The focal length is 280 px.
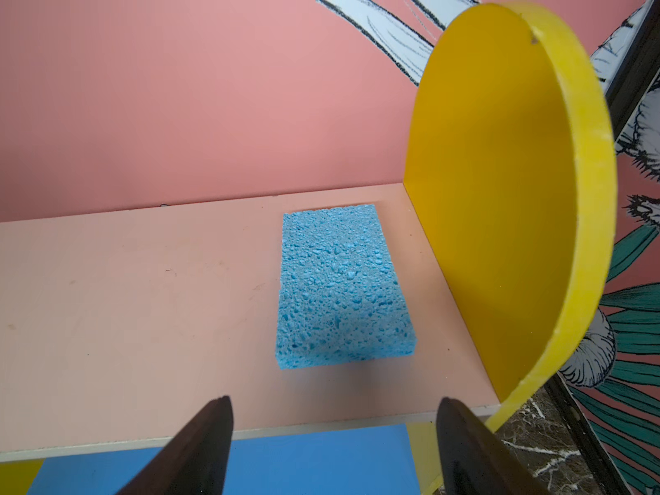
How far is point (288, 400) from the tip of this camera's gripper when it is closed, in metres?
0.058

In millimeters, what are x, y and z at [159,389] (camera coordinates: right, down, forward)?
(-94, 73, 151)

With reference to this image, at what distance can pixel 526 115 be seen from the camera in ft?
0.343

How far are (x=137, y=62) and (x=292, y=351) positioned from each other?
1.467 ft

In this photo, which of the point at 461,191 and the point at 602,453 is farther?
the point at 602,453

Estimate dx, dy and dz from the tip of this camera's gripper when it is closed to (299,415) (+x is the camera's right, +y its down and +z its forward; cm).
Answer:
(-1.5, 2.6, 4.4)

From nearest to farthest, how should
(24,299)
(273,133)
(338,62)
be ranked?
(24,299), (338,62), (273,133)

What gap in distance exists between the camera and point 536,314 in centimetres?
10.6

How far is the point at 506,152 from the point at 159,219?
0.276m

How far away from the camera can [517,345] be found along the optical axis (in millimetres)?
118

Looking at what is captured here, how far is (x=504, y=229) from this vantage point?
0.404 ft

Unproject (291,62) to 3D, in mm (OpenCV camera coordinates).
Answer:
(-55, -242, 395)

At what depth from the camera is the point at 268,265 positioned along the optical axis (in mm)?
211

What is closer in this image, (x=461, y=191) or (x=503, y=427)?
(x=461, y=191)

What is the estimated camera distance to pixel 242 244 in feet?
0.755

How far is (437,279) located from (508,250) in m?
0.073

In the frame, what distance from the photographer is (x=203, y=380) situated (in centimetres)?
15.3

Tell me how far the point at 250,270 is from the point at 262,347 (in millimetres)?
63

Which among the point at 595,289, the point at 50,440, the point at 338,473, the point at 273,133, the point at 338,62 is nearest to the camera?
the point at 595,289

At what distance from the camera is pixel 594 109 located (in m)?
0.085

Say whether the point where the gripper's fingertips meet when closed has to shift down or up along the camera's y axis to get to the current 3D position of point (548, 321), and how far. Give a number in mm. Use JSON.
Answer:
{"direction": "up", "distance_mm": 28}

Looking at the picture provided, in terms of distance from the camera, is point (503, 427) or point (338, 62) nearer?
point (338, 62)

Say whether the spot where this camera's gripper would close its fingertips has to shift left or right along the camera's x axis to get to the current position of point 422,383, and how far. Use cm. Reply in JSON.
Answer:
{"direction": "right", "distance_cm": 4.9}

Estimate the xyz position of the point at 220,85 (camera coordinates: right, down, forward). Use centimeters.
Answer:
(-15.8, -21.9, 40.9)

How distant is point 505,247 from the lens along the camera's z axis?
12.2 cm

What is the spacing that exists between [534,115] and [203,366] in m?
0.191

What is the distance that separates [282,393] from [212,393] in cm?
3.8
